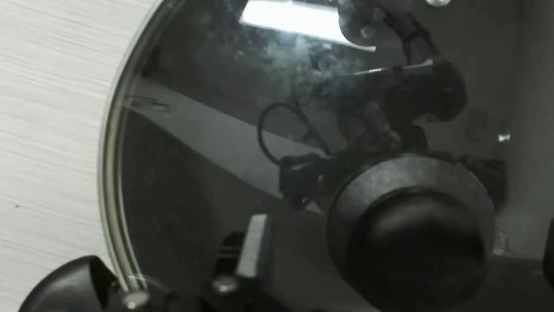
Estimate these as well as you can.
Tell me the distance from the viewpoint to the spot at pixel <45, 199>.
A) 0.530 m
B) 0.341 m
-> B)
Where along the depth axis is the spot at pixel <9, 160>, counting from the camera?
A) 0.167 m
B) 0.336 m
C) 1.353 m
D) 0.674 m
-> B)
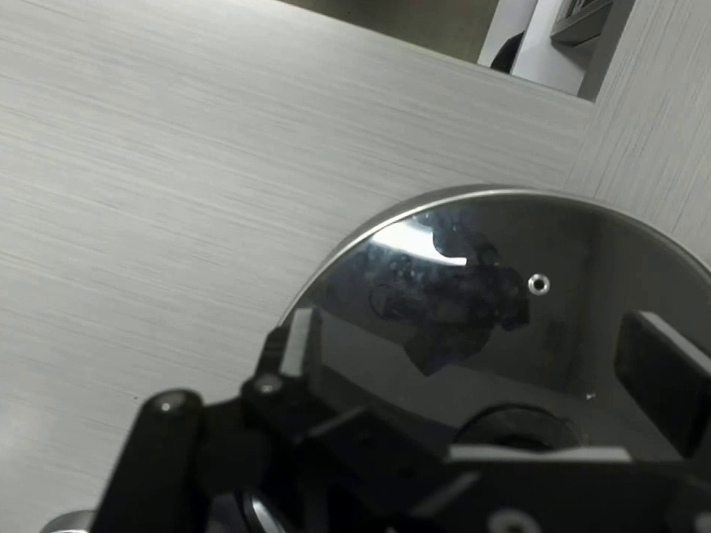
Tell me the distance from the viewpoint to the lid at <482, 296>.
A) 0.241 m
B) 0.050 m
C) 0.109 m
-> A)
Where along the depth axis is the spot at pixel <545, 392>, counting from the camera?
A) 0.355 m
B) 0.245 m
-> B)
